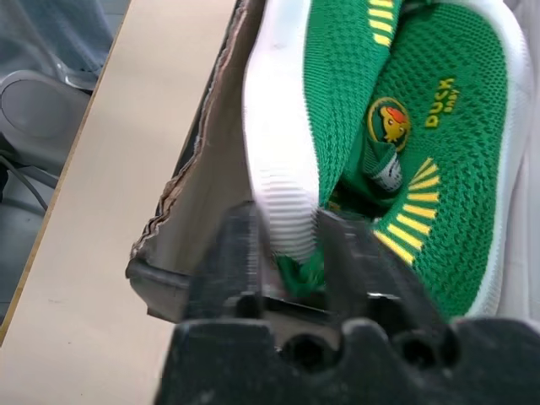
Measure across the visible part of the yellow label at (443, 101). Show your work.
Real size: about 2.0 cm
Edges: (435, 127), (452, 78)
Size in the image = sqrt((452 - 435)^2 + (127 - 78)^2) = 52 px
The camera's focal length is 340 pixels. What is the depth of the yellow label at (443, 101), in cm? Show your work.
Distance from the camera = focal length * real size / size in the image = 340 * 2.0 / 52 = 13.1 cm
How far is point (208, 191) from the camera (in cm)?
10.9
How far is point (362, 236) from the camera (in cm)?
8.7
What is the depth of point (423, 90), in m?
0.131
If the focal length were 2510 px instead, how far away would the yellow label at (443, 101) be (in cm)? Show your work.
Distance from the camera = focal length * real size / size in the image = 2510 * 2.0 / 52 = 96.5 cm
